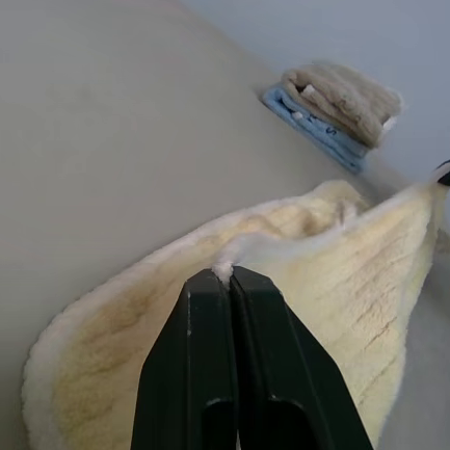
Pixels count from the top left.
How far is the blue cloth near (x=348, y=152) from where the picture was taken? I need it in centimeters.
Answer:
50.7 cm
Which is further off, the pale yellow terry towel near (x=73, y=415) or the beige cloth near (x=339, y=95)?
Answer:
the beige cloth
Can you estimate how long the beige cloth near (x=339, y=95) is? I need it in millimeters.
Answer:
131 mm
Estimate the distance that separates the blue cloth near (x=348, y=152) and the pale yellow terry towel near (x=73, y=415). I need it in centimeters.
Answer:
49.2 cm
